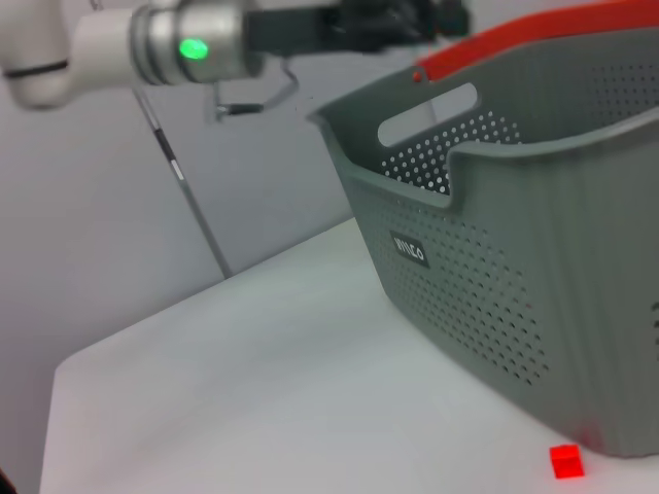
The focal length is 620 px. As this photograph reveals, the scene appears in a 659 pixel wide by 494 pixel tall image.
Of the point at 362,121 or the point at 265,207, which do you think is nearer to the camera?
the point at 362,121

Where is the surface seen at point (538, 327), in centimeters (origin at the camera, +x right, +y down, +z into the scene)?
(11.0, 4.3, 34.2)

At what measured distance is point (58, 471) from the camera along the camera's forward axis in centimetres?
57.0

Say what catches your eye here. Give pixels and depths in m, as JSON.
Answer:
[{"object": "small red cube", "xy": [564, 460], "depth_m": 0.355}]

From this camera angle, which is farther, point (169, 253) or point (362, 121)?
point (169, 253)

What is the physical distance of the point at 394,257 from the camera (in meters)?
0.508

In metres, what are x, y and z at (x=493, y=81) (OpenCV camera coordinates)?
(0.159, -0.169, 0.633)

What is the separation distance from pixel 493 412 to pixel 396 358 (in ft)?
0.387

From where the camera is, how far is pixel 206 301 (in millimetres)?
810

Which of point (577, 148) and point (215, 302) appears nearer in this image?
point (577, 148)

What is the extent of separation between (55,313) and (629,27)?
0.715 meters

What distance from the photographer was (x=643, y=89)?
53.2 centimetres

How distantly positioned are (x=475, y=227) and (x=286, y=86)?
0.524m

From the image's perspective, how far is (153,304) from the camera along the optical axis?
84.0 centimetres

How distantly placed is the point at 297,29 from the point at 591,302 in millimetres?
259

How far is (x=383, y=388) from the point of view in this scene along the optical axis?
506 millimetres

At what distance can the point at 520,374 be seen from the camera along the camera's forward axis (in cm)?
39.0

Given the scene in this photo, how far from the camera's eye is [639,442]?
1.121 feet
